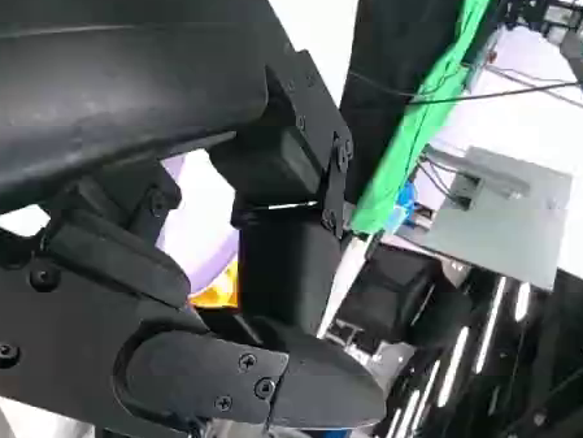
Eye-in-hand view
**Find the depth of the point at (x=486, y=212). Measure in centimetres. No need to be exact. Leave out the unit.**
151

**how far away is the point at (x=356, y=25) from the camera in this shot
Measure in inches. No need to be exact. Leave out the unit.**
35

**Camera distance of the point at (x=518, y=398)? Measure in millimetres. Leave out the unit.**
3988

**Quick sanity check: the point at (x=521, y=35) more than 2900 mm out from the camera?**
no

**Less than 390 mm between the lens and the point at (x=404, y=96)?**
no

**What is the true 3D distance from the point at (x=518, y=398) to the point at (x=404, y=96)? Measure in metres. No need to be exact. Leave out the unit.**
3.83

